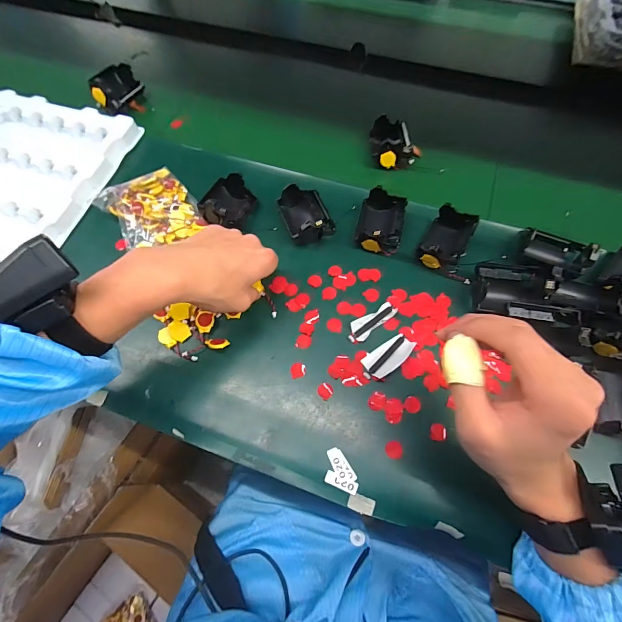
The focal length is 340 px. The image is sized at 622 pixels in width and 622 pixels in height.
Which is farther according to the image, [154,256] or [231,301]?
[231,301]

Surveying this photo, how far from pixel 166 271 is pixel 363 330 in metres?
0.209

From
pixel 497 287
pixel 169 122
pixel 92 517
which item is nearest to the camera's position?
pixel 497 287

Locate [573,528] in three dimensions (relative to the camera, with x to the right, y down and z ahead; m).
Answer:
(0.168, 0.139, 0.219)

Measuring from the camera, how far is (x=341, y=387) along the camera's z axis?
0.354m

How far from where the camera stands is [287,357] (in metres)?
0.366

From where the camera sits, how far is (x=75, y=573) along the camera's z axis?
0.654 metres

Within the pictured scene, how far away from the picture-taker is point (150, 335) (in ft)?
1.236

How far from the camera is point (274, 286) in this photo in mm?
401

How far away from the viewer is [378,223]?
42.0 centimetres

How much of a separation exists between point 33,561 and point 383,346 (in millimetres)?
726

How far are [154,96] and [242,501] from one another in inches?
25.86

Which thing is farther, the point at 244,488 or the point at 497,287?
the point at 244,488

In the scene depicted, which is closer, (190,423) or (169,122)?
(190,423)

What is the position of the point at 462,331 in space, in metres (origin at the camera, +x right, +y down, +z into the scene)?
(0.104, 0.014, 0.236)

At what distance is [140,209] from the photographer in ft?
1.388

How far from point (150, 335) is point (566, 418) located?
0.370 meters

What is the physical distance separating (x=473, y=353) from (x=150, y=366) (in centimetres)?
31.3

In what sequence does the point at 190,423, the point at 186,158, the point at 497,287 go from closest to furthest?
1. the point at 190,423
2. the point at 497,287
3. the point at 186,158

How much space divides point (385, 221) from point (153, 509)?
72.9 cm

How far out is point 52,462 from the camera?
697 millimetres

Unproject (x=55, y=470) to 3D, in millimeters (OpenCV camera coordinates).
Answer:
(-517, 322, 692)

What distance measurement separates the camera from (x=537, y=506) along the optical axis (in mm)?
228
